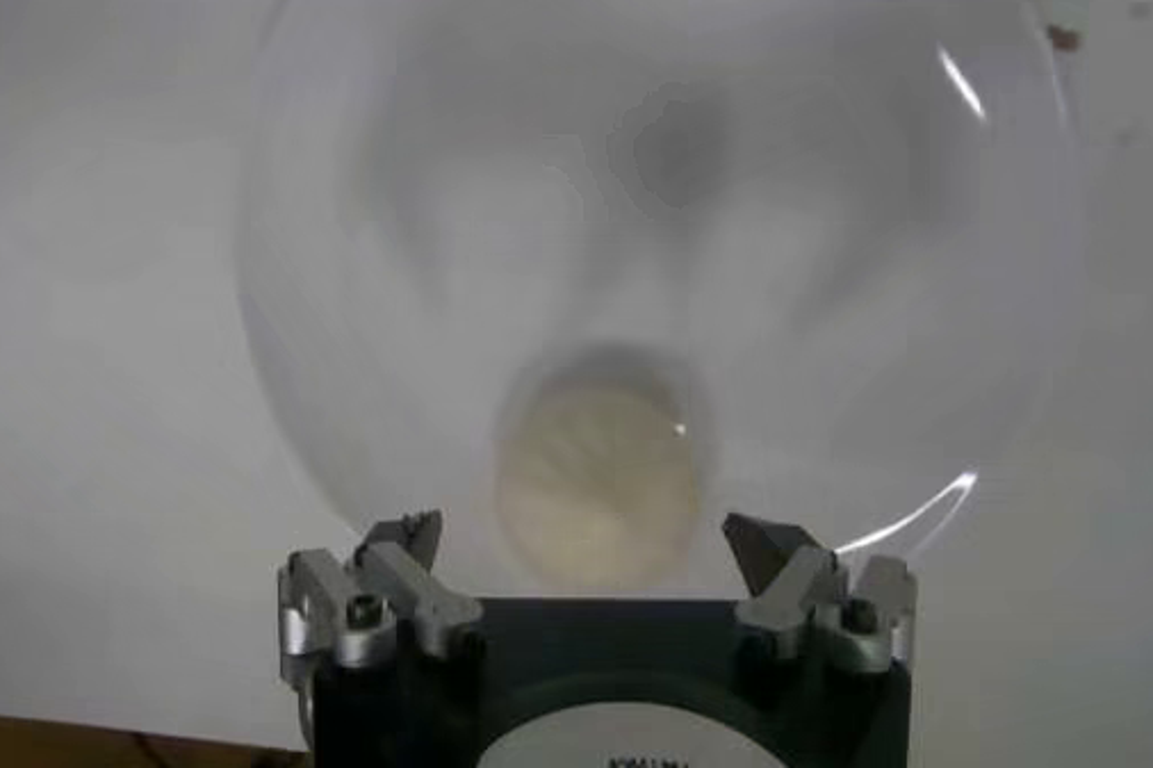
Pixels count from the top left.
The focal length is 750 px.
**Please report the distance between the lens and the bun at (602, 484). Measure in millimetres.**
About 309 millimetres.

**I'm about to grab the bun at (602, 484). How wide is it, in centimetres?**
Around 8.5 centimetres across.

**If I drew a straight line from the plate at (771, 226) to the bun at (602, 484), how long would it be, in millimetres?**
Approximately 125 millimetres.

